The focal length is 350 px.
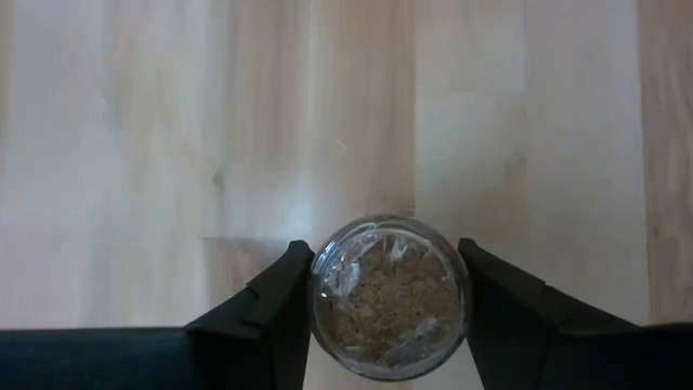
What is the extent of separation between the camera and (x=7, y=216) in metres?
0.150

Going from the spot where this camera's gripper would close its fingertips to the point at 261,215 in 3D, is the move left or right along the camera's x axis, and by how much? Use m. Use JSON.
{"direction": "left", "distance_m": 0.047}

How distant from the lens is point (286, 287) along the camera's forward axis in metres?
0.073

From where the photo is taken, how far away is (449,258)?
0.084 meters

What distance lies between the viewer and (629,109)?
0.142 metres

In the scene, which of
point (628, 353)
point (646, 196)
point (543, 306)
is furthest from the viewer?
point (646, 196)

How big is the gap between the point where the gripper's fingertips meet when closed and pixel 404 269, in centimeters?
2.7

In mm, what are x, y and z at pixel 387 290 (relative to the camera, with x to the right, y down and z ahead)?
(9, 22, 83)

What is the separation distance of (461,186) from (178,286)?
4.86 inches

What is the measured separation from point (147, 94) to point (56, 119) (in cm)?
4.2

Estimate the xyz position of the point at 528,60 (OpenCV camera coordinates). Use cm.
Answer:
(7.5, -5.8, 14.6)

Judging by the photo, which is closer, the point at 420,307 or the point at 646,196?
the point at 420,307

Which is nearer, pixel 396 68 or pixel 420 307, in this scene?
pixel 420 307

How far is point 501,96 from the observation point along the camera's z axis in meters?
0.145

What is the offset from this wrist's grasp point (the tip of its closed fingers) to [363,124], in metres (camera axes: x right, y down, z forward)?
(-0.004, -0.050, 0.037)

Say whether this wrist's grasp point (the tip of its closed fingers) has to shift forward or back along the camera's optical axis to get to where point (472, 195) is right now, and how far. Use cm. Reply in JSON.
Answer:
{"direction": "forward", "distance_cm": 3.3}

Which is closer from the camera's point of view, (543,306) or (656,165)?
(543,306)

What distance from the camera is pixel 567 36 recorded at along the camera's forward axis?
0.480 feet

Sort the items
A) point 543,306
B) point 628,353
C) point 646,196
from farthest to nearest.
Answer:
point 646,196 → point 543,306 → point 628,353

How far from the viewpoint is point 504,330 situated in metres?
0.072

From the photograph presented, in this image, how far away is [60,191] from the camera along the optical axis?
15.0cm

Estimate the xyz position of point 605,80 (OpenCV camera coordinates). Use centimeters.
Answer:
(10.6, -4.9, 14.4)

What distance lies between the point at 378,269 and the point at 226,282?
8.4 cm

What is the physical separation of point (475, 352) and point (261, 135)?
113mm

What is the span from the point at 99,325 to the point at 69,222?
0.045m

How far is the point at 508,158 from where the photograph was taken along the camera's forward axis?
0.143 meters

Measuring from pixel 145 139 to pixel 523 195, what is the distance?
0.161 metres
